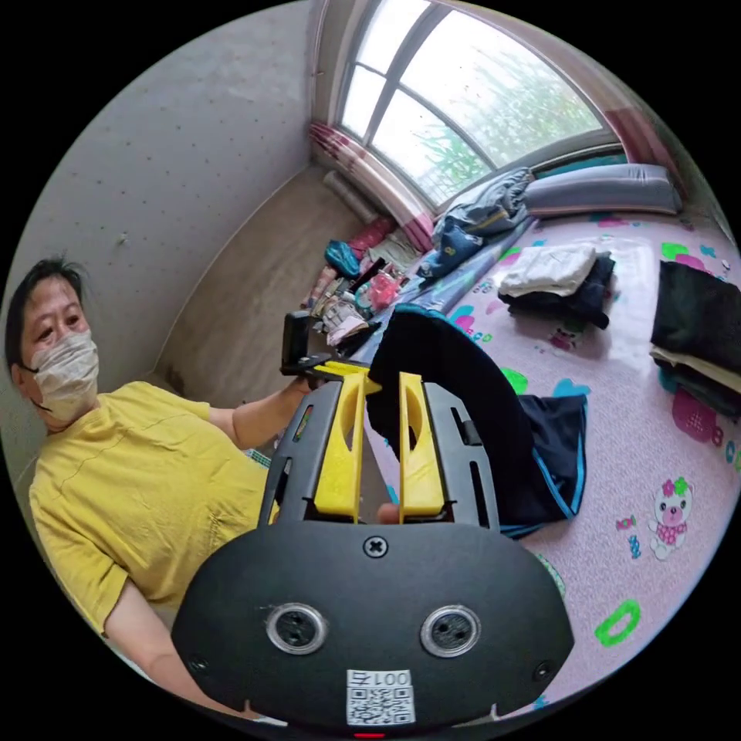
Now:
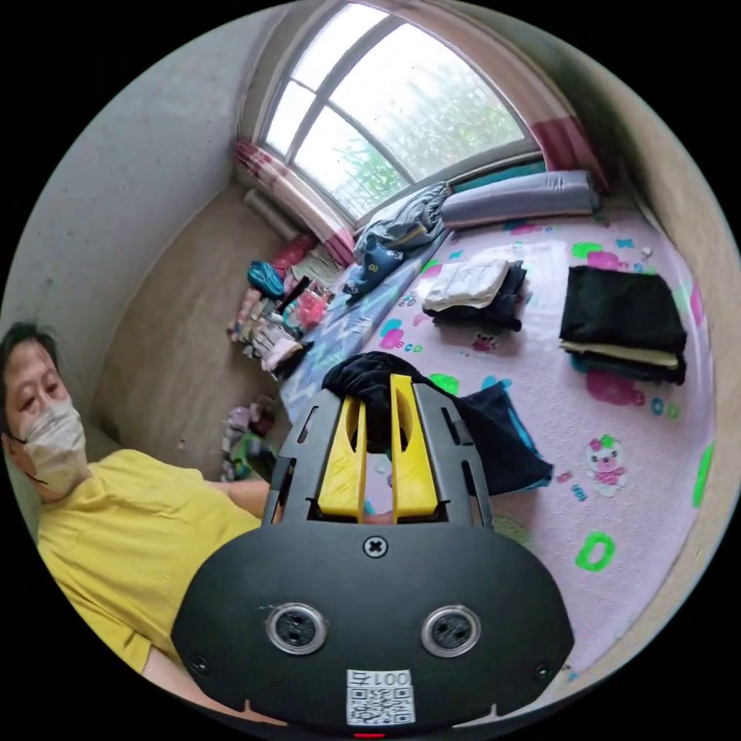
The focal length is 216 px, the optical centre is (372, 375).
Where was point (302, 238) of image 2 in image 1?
[381, 221]
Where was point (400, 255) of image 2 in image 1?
[479, 240]
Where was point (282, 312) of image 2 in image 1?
[355, 291]
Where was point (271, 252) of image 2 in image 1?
[350, 233]
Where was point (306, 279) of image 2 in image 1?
[381, 261]
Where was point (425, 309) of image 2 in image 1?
[501, 295]
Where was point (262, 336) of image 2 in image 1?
[333, 313]
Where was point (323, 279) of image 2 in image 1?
[400, 264]
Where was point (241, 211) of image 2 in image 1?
[321, 191]
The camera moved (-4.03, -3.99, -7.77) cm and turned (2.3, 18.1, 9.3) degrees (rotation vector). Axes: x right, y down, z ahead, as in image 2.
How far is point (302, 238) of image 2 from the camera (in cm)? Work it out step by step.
In image 1: (381, 221)
Lens distortion: too large to triangulate
Depth by eye ≈ 263.6 cm
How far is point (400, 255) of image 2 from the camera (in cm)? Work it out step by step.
In image 1: (479, 240)
Lens distortion: too large to triangulate
Depth by eye ≈ 138.9 cm
